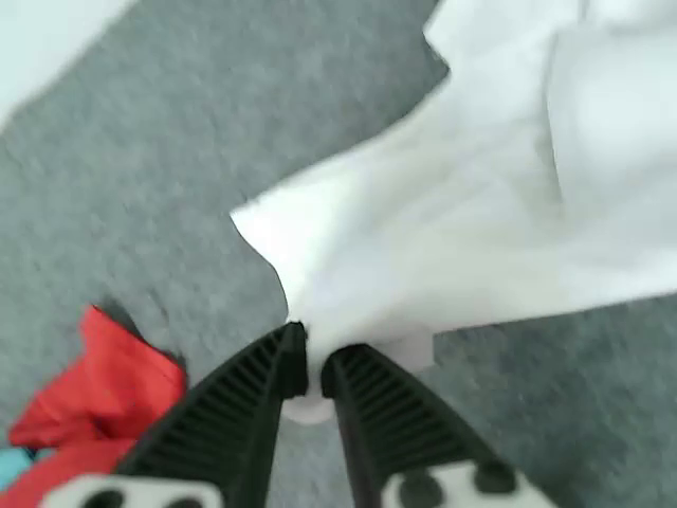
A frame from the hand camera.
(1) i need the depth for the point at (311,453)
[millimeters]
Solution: 306 mm
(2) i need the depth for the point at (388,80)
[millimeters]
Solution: 327 mm
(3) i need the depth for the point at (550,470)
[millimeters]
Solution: 271 mm
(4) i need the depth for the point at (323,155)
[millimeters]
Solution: 332 mm
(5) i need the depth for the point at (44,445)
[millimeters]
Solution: 324 mm
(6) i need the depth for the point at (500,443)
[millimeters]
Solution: 280 mm
